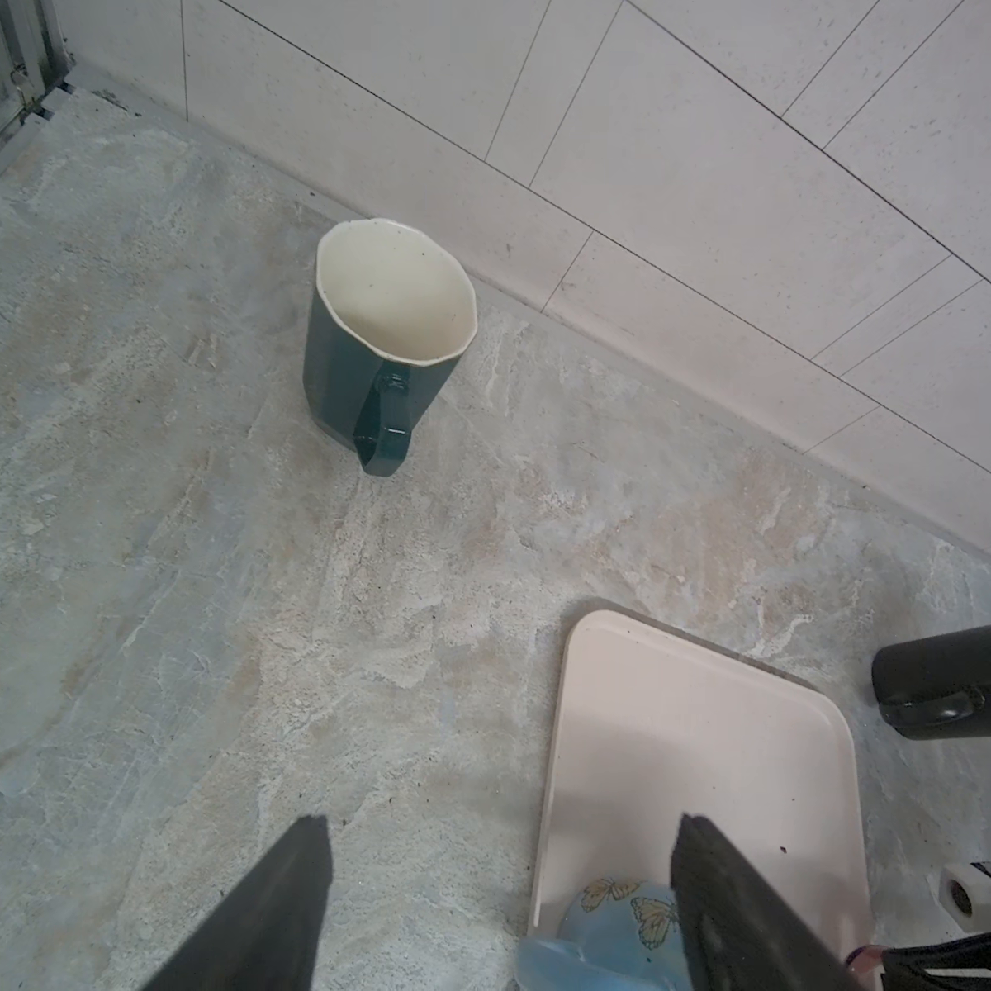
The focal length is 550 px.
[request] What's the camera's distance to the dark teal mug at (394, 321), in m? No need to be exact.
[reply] 0.34 metres
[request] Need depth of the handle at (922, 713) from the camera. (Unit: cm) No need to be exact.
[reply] 44 centimetres
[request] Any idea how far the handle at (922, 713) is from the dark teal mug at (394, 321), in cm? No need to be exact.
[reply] 49 centimetres
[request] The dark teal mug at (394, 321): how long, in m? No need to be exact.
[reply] 0.12 metres
